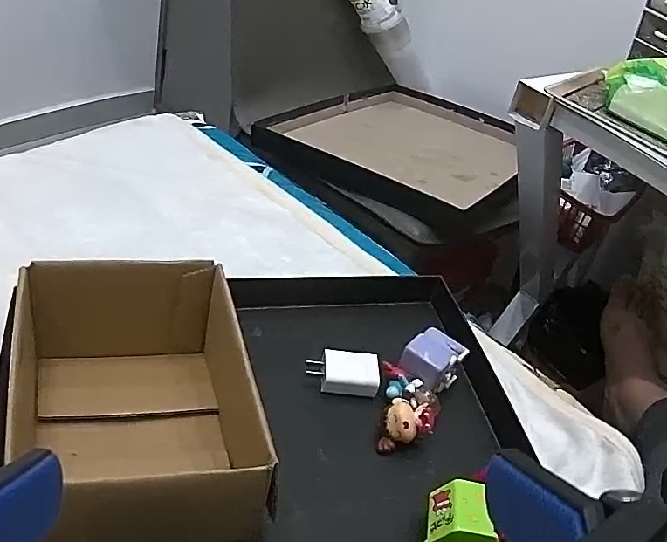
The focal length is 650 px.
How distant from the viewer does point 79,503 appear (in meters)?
0.314

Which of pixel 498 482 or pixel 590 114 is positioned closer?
pixel 498 482

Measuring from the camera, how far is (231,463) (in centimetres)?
44.0

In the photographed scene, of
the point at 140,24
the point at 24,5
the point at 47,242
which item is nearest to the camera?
the point at 47,242

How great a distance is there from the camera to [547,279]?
0.922 m

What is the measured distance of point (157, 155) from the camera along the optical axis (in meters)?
0.801

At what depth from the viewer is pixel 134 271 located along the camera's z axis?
1.490 feet

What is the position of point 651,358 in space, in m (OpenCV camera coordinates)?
(0.444, 0.116, 0.827)

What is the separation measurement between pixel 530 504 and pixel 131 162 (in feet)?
2.444

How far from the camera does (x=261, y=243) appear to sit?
690mm

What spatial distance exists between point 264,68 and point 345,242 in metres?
0.440

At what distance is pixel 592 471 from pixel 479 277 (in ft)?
1.970

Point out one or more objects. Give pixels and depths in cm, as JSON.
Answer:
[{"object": "flat black box", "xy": [388, 147], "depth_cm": 99.1}, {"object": "white charger", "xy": [349, 373], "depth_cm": 52.8}, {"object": "empty open cardboard box", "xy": [127, 391], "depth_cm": 47.5}, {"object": "black tray", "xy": [345, 539], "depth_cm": 42.7}, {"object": "green toy house", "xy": [460, 526], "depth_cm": 39.8}, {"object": "purple cube toy", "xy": [432, 356], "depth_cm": 53.4}]

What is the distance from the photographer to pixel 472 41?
111.1cm

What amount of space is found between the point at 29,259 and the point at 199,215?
0.195 m

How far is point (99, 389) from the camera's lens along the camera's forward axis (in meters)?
0.470

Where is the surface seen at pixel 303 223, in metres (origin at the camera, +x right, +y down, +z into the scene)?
(-0.033, -0.053, 0.728)

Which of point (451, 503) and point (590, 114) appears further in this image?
point (590, 114)
